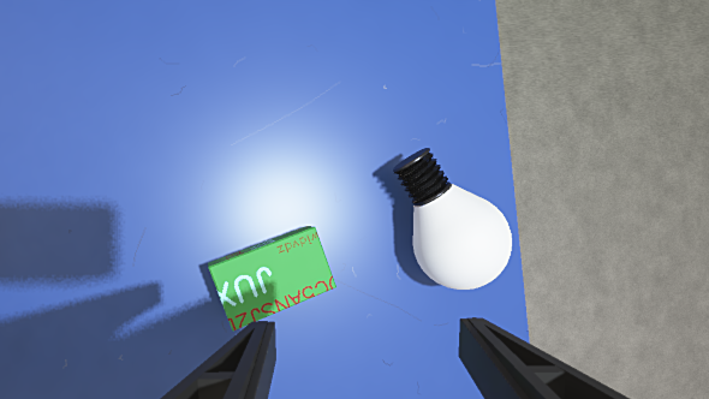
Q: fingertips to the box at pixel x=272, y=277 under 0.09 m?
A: no
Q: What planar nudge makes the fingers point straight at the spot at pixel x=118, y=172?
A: 0.123 m left, 0.030 m up
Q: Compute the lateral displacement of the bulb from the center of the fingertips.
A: 0.061 m right
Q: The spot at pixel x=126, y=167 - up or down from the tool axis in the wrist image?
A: up
